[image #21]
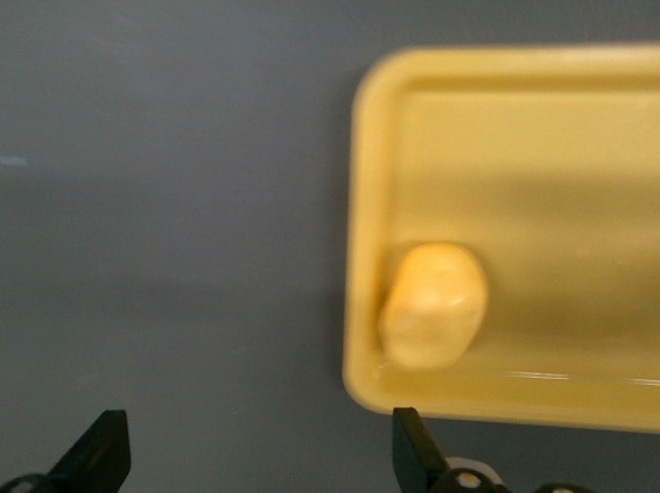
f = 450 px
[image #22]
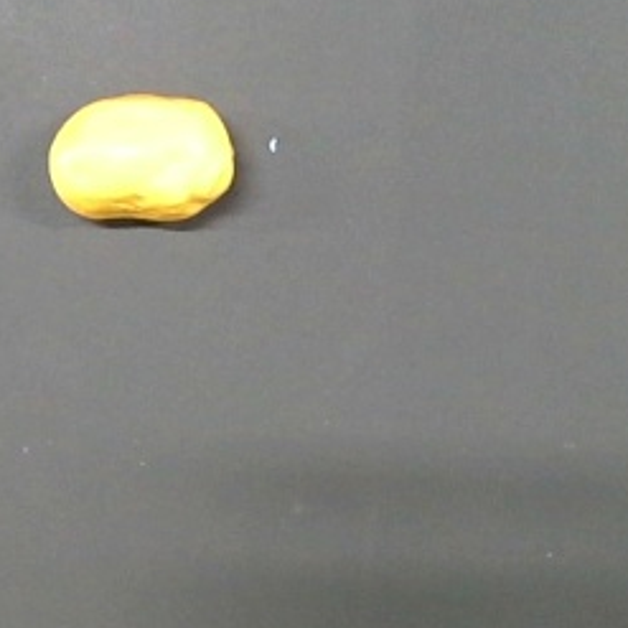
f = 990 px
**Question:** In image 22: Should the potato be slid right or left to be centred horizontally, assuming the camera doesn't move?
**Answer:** right

